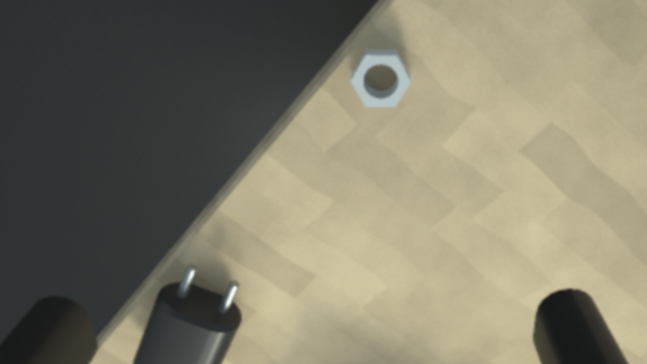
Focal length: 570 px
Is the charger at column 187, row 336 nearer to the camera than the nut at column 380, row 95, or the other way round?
nut
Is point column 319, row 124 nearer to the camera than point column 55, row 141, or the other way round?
point column 319, row 124
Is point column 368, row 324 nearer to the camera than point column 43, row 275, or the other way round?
point column 368, row 324
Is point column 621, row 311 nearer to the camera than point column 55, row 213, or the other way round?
point column 621, row 311
